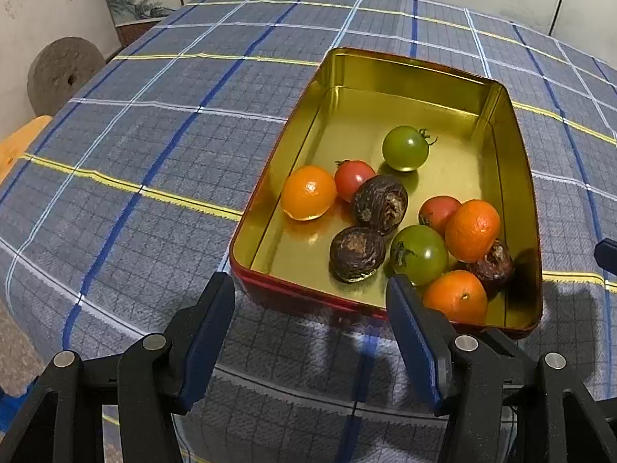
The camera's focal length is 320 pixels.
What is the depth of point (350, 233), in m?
0.20
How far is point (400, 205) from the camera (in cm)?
19.7
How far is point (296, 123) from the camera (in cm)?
23.5
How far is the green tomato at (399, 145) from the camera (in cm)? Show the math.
Actual size ≈ 3.7 cm
Edges: (383, 139), (427, 158)
Size in pixels = √((427 - 383)² + (158 - 139)²) = 48 px
Depth = focal length × actual size / size in pixels = 320 × 3.7 / 48 = 24.7 cm
